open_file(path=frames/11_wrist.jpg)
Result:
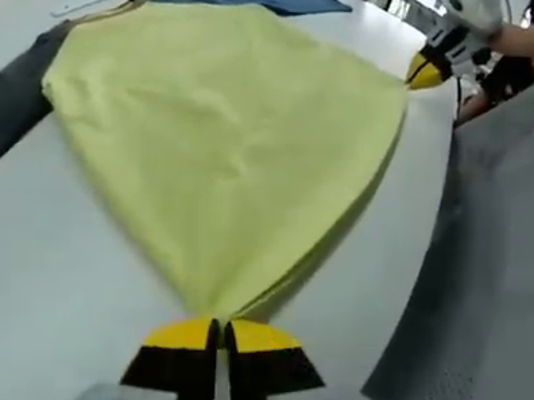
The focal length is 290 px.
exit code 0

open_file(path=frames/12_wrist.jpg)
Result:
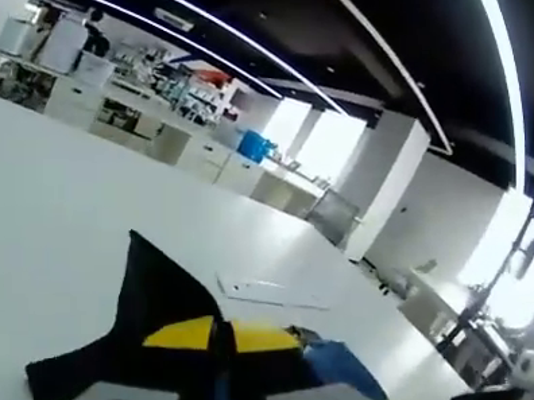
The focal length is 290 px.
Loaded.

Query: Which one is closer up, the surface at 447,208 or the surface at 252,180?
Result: surface at 252,180
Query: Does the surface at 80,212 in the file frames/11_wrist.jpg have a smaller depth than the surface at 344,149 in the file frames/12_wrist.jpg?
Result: yes
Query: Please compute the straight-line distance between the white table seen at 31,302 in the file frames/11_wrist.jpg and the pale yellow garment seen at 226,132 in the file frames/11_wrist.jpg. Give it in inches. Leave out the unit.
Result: 6.8
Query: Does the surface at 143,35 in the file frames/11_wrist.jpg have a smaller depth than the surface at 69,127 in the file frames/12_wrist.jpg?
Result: yes
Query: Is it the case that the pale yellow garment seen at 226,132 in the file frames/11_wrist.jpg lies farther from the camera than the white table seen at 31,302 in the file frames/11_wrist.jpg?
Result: yes
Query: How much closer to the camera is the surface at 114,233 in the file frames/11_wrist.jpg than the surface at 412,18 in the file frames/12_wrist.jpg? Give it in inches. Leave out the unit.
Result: 78.9
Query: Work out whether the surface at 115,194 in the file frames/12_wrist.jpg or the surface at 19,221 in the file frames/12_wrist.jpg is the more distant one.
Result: surface at 115,194 in the file frames/12_wrist.jpg
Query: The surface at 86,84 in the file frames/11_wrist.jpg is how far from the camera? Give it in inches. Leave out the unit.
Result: 7.8
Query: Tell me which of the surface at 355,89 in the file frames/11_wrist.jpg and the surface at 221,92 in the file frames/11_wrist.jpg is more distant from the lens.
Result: surface at 355,89 in the file frames/11_wrist.jpg
